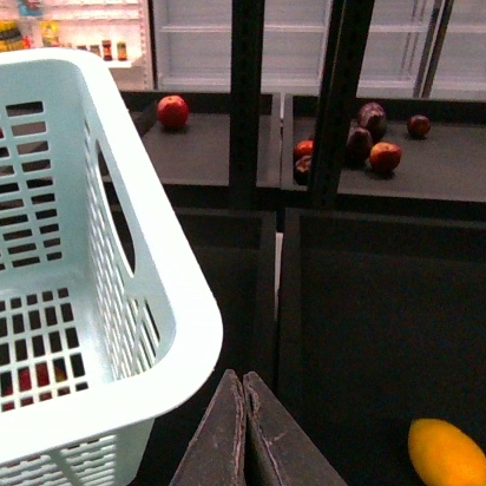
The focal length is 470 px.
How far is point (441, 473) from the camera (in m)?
0.457
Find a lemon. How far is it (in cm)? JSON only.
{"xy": [450, 460], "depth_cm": 45.7}
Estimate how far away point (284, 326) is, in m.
0.654
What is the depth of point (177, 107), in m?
1.398
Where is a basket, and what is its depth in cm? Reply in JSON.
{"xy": [8, 348], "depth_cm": 38.6}
